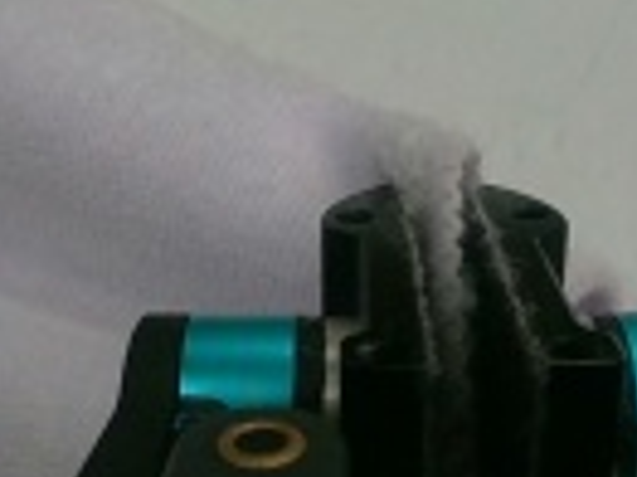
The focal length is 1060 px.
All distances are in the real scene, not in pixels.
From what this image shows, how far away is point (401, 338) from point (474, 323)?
0.014m

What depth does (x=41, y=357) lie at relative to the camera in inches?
7.11

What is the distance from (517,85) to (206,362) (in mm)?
162

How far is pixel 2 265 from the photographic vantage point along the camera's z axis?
0.598 ft

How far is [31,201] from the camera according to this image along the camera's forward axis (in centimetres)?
16.9

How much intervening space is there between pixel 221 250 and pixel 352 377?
6.9cm

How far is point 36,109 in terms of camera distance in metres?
0.162

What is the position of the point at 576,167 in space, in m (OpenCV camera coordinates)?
(0.053, -0.015, 0.218)

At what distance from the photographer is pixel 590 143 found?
0.222 meters

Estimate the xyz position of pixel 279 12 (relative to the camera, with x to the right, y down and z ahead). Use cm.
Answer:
(-0.9, -5.4, 25.3)

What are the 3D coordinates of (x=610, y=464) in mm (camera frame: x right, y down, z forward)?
(22, 17, 80)

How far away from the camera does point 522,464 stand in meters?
0.082

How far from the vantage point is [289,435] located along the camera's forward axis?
7.3 centimetres

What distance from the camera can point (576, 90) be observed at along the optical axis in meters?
0.232

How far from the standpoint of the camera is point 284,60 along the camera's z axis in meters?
0.243
